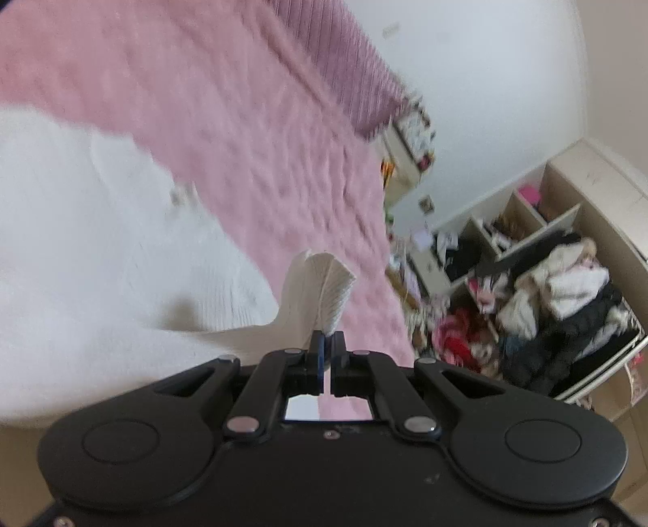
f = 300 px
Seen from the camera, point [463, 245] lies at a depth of 2.502 meters.
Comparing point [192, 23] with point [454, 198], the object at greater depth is point [454, 198].
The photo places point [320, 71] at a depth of 1.165 meters.
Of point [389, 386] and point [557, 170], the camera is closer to point [389, 386].
